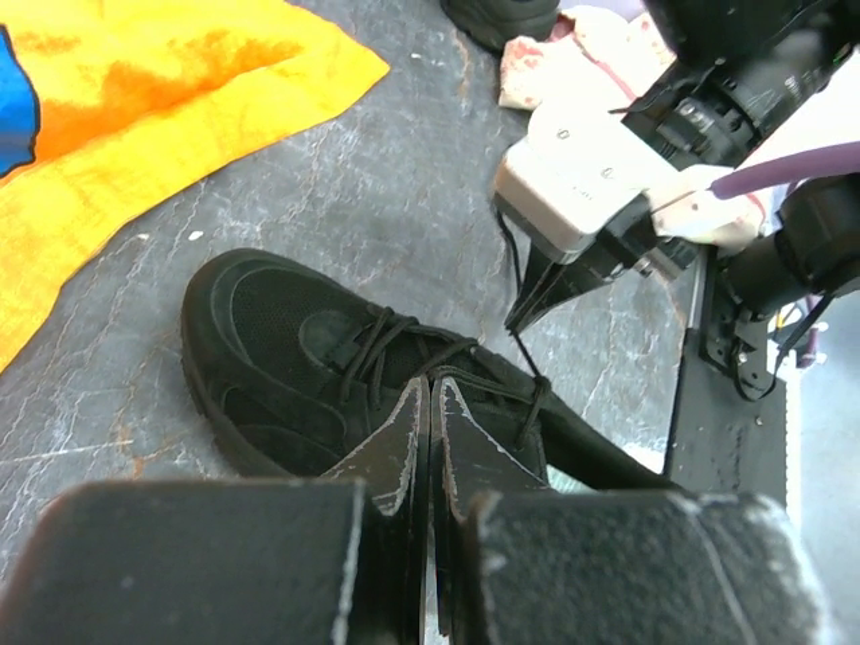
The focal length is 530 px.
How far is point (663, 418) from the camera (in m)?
0.40
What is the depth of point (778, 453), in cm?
43.5
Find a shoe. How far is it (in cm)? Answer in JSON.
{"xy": [493, 23], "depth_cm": 48.4}
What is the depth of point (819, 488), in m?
0.44
